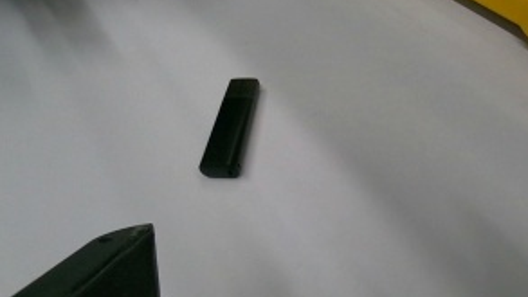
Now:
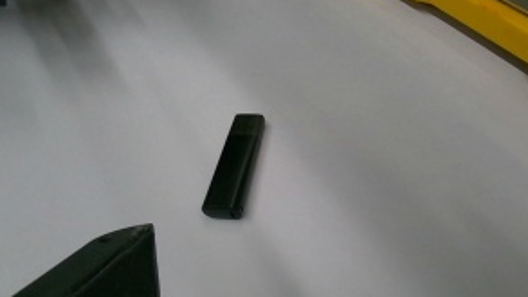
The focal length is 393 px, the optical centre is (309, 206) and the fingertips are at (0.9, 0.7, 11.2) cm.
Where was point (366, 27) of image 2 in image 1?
out of view
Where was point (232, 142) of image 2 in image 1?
[228, 104]
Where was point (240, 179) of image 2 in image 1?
[237, 138]
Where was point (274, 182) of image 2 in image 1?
[271, 143]
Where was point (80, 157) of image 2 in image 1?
[75, 126]
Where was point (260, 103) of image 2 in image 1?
[254, 69]
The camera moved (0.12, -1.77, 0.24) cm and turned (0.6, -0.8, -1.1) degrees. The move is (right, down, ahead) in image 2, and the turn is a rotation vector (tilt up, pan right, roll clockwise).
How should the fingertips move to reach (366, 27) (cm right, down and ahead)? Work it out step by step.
Match in image 1: out of view, so can't triangulate
Estimated depth ~ 25.3 cm
Right of the camera = (x - centre x) * depth / focal length = (366 - 309) * 25.3 / 393 = 3.7 cm
Down from the camera = (y - centre y) * depth / focal length = (27 - 206) * 25.3 / 393 = -11.5 cm
Offset = (right, down, depth) - fingertips = (3.7, -11.5, 25.3) - (0.9, 0.7, 11.2) = (2.8, -12.2, 14.1) cm
Between the fingers? no
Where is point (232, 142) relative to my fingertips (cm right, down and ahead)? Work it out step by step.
Match in image 1: (228, 104)
Lens distortion: small
Corrected for the turn = (228, 104) rotated by (-0.6, 0.8, 1.1) degrees = (236, 107)
Shift in y = 107 - 142 = -35 px
Pixels from centre = 107 - 206 = -99 px
Depth = (focal length * move down - pixels from centre * move ahead) / shift = (393 * (-1.77) - (-99) * 0.24) / (-35) = (-695.61 - (-23.76)) / (-35) = -671.85 / (-35) = 19.2 cm
Right of the camera = (x - centre x) * depth / focal length = (232 - 309) * 19.2 / 393 = -3.8 cm
Down from the camera = (y - centre y) * depth / focal length = (142 - 206) * 19.2 / 393 = -3.1 cm
Offset = (right, down, depth) - fingertips = (-3.8, -3.1, 19.2) - (0.9, 0.7, 11.2) = (-4.7, -3.8, 8.0) cm
Between the fingers? no
